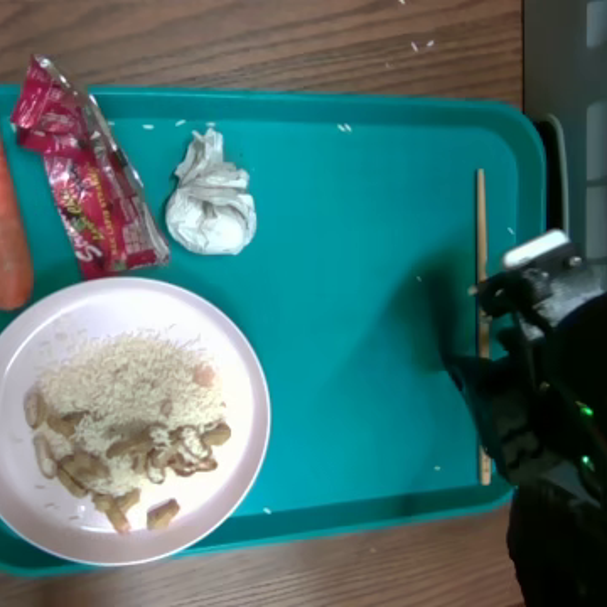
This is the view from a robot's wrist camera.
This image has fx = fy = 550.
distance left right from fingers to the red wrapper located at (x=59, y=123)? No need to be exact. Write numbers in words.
one hundred four millimetres left
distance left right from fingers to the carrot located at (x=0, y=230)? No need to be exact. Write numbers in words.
one hundred forty-one millimetres left
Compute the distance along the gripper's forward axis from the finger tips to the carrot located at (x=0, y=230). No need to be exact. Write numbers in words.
two hundred twenty-five millimetres
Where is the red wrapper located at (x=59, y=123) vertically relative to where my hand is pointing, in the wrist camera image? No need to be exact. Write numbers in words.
thirty millimetres up
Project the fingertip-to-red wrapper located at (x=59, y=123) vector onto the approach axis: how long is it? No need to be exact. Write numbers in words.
two hundred thirty-nine millimetres
